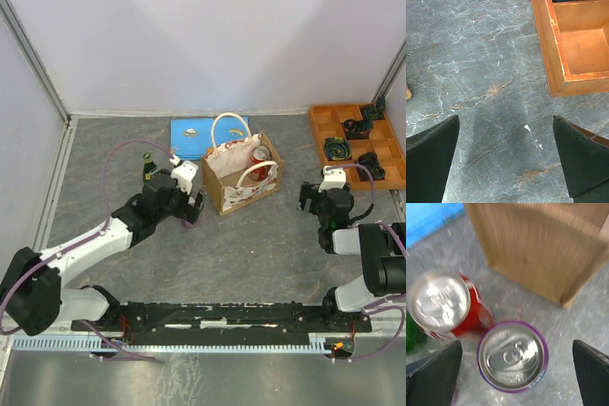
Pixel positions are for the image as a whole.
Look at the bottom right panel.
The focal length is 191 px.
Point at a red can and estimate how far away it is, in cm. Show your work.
Position in the image: (445, 303)
Opposite edges: (418, 323), (476, 288)
Size in the image = √((476 − 418)² + (323 − 288)²) = 68 px
Actual size ≈ 5.8 cm
Distance from the camera = focal length × actual size / size in the image = 191 × 5.8 / 68 = 16.3 cm
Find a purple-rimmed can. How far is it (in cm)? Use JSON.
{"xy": [513, 355], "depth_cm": 15.7}
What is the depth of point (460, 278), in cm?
16.7
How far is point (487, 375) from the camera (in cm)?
15.5
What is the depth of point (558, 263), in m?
0.191
